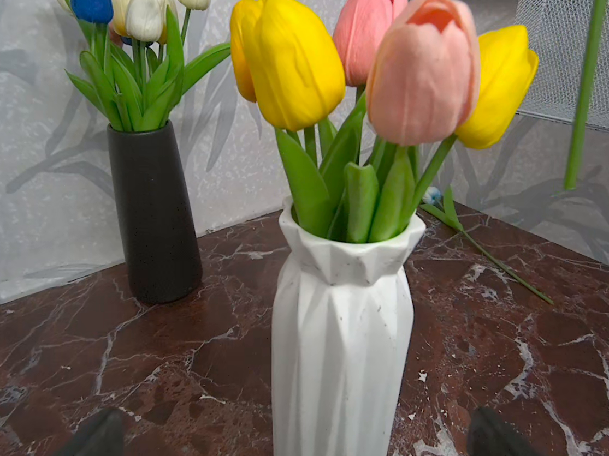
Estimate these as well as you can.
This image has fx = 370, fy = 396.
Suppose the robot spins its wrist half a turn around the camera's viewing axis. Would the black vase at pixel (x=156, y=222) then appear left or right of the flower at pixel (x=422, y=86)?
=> Right
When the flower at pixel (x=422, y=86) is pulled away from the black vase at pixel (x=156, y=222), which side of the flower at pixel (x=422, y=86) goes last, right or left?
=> Left
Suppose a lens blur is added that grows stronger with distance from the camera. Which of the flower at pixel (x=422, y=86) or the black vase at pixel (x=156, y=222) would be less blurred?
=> The flower
